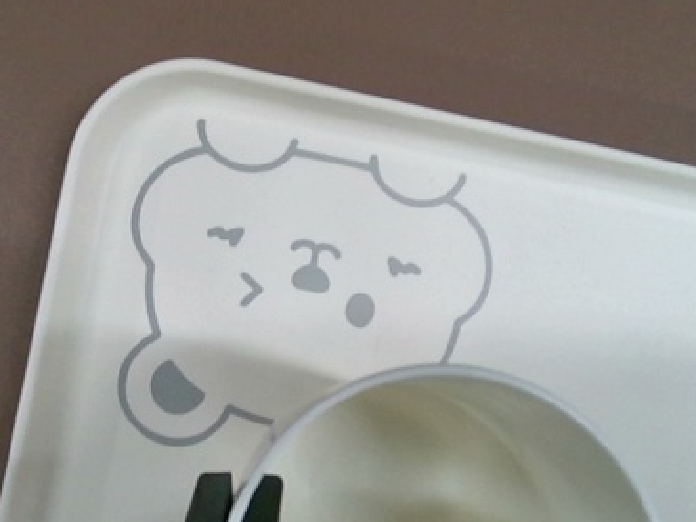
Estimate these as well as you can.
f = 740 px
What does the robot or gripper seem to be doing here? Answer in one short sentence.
It seems to be gripping a round white cup by its rim, either to pick it up or to set it down.
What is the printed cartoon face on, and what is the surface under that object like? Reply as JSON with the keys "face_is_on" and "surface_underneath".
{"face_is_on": "cream-white tray", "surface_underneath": "plain brown surface"}
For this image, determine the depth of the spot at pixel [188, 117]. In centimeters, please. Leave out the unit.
20.3
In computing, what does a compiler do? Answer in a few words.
Translates source code into machine code or another lower-level form
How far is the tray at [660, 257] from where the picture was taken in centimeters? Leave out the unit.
23.0
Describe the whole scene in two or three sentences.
A cream-white tray with rounded corners lies on a brown surface, with a grey cartoon animal face printed upside down in one corner. A round, pale cup or bowl covers part of the drawing. Two dark gripper tips are at its rim, at the bottom of the view.
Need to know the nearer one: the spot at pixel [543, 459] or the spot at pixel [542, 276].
spot at pixel [543, 459]
